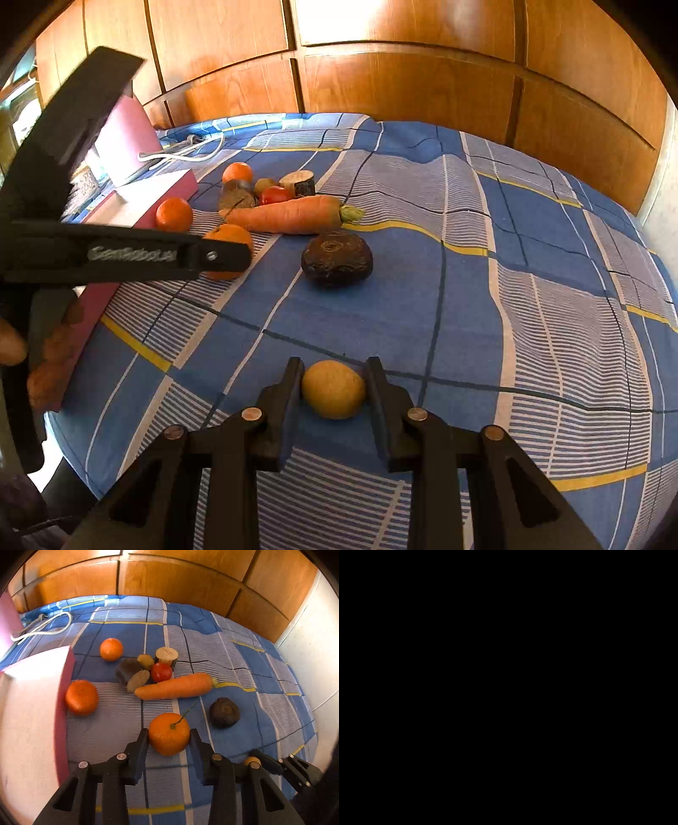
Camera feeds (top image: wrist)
Does the width of the small yellow fruit at 333,390 exceed 0.01 meters? Reply YES or NO.
YES

Let me know the depth of the small yellow fruit at 333,390. Round it. Tell me briefly.
Around 0.10 meters.

